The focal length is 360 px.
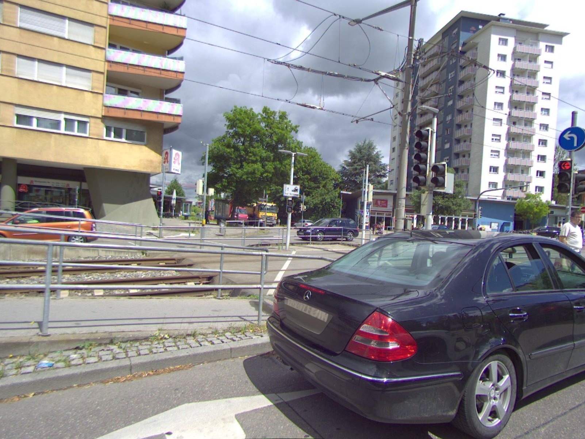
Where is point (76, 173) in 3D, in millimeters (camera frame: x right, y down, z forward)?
(-15672, -3154, 25916)

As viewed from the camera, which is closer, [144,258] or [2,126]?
[144,258]

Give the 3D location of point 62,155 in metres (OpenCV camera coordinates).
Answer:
(-14.14, -3.75, 21.97)

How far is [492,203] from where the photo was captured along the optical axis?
61939 mm

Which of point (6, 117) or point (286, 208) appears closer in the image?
point (6, 117)

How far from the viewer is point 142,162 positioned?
24068 millimetres

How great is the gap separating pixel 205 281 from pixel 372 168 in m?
74.8

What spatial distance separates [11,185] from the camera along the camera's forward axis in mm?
21644

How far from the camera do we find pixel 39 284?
722 centimetres

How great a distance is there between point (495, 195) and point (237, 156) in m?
54.5

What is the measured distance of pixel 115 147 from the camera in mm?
23320

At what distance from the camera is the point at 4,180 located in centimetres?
2142

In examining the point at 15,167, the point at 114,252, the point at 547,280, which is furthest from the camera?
the point at 15,167

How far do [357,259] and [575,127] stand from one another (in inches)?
350

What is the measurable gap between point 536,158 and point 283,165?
58.8 meters

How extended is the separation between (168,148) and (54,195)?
369 inches

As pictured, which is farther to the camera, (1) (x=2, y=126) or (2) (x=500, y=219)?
(2) (x=500, y=219)

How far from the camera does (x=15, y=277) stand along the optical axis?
8.06 meters

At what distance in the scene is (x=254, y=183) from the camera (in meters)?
30.5

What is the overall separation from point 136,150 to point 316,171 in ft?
140

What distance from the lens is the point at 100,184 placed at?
24.0m

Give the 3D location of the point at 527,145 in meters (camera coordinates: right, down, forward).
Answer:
(42.61, -12.92, 65.94)

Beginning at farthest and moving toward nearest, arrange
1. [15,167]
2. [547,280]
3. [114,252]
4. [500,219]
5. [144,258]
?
1. [500,219]
2. [15,167]
3. [114,252]
4. [144,258]
5. [547,280]
